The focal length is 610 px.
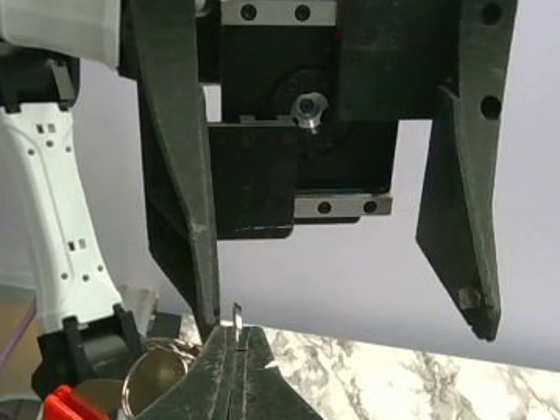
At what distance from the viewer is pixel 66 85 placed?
54.6 centimetres

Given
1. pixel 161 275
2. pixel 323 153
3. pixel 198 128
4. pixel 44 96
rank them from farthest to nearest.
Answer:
pixel 161 275, pixel 44 96, pixel 323 153, pixel 198 128

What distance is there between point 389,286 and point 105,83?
46.3 cm

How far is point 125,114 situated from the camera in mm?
756

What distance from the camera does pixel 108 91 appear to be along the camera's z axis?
0.744 meters

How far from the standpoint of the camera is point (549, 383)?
2.846 feet

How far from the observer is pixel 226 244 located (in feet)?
2.697

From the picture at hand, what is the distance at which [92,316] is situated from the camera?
0.514 m

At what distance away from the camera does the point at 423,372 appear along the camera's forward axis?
822mm

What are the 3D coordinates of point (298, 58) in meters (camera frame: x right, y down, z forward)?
(0.007, -0.058, 0.244)

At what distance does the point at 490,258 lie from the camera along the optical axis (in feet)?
0.659

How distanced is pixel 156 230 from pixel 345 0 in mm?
111

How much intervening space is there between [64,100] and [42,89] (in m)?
0.021

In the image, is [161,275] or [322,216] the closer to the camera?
[322,216]

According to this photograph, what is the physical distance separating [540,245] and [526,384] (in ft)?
0.643

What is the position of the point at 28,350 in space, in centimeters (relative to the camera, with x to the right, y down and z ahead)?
(-28.9, 16.1, 68.3)

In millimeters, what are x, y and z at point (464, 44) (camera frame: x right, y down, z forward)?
(64, -58, 222)

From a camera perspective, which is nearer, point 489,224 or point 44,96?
point 489,224

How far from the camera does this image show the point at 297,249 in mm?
832

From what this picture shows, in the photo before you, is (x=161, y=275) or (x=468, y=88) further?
(x=161, y=275)

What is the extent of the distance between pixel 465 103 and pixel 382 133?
0.156 ft

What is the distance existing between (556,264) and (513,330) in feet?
0.384

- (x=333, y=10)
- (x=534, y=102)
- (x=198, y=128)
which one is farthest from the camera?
(x=534, y=102)
